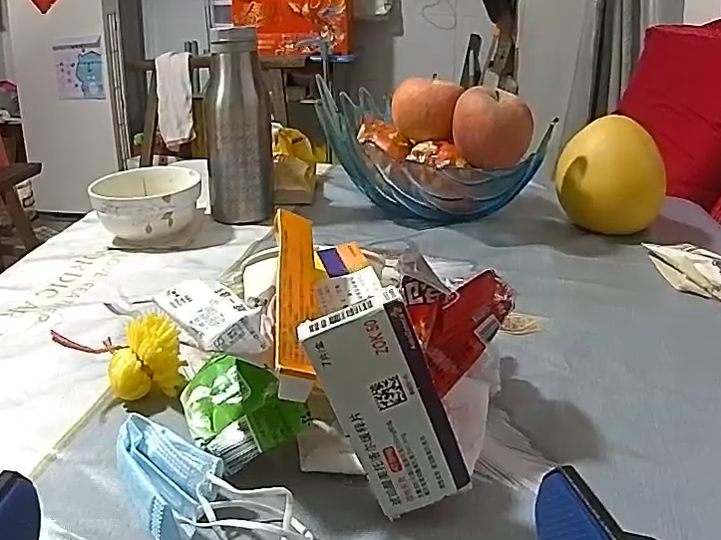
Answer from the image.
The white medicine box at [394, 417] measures 0.045m across.
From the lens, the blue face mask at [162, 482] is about 0.275m away.
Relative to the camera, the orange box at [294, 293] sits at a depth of 0.296m.
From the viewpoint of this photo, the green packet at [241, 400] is 0.332m away.
